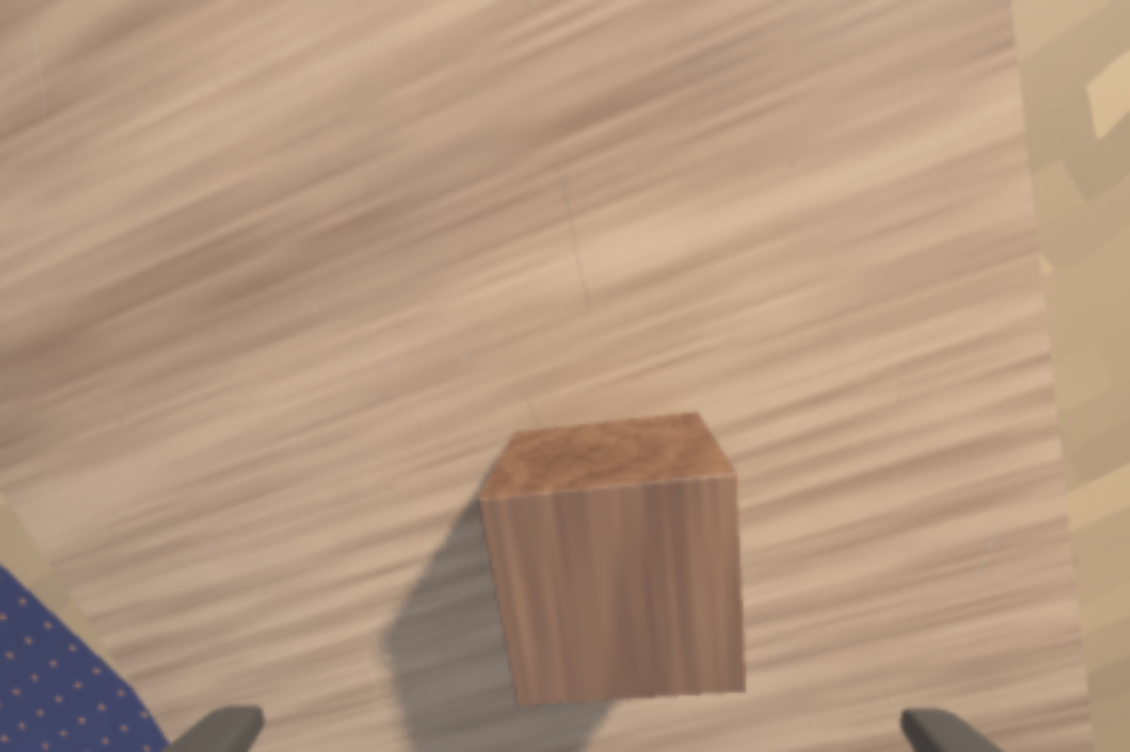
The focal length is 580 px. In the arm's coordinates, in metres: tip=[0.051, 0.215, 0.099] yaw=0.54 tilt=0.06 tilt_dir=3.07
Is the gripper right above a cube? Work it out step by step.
Cube: pixel (617, 561)
Spot straight below the gripper: (586, 590)
Error right in the picture: about 0.005 m
Error up in the picture: about 0.006 m
Picture right, in the arm's axes = (cos(yaw), sin(yaw)) = (cos(0.54), sin(0.54)) = (0.858, 0.514)
Picture up, in the arm's axes = (-sin(yaw), cos(yaw)) = (-0.514, 0.858)
Move = error right * picture right + error up * picture up = 0.005 * (0.858, 0.514) + 0.006 * (-0.514, 0.858) = (0.001, 0.008) m
New position = tip + move = (0.051, 0.215) + (0.001, 0.008) = (0.052, 0.223) m
Distance to move = sqrt(0.001^2 + 0.008^2) = 0.008 m
Lined up (within 0.02 m)? 0.008 < 0.02, so yes
